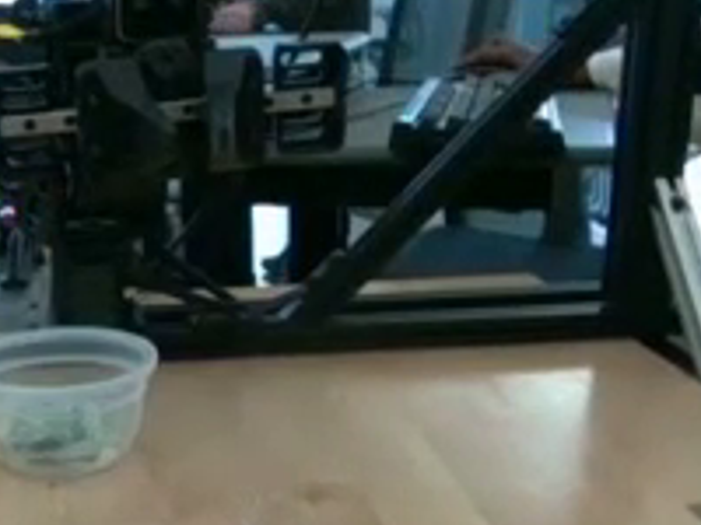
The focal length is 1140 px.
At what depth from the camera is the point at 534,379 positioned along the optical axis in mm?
719

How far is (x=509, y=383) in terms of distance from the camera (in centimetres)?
71.8

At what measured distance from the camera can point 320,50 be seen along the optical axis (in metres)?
0.62

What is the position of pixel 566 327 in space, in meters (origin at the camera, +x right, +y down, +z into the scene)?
(0.136, 0.045, 0.802)

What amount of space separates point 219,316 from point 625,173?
0.27 metres

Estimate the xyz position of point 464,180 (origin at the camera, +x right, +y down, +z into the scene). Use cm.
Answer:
(6.9, -5.2, 78.9)

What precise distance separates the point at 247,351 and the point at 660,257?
26.5cm

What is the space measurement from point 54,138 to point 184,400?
0.18m

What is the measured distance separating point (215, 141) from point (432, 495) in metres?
0.20

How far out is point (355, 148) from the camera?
1.22m

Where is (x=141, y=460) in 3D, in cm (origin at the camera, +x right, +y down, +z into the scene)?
(-10.9, 10.3, 58.6)

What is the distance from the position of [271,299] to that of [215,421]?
0.555 ft

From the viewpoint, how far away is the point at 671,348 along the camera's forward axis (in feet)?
2.57

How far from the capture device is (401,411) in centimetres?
66.7

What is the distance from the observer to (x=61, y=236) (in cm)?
70.8

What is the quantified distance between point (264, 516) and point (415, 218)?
305mm

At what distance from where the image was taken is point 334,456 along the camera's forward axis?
0.60 m

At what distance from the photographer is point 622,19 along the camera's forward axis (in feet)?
2.50
